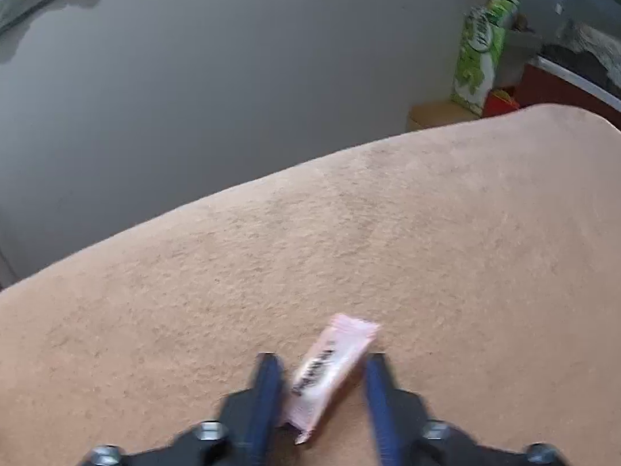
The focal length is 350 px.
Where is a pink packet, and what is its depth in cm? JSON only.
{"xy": [344, 342], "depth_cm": 12.4}
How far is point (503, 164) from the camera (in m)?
0.21
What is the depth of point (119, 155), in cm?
50.0
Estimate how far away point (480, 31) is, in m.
0.61
